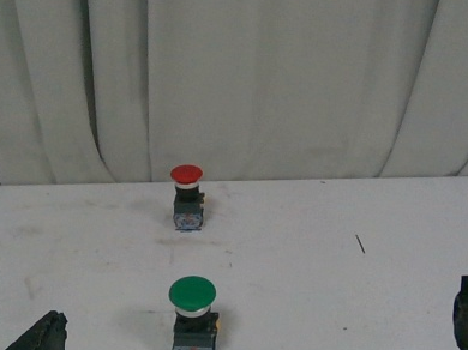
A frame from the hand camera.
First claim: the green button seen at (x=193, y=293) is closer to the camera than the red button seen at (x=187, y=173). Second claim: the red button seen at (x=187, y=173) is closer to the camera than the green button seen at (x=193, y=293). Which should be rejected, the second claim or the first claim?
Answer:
the second claim
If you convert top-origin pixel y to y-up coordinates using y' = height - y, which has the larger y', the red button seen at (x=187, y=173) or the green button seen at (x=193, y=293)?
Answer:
the red button
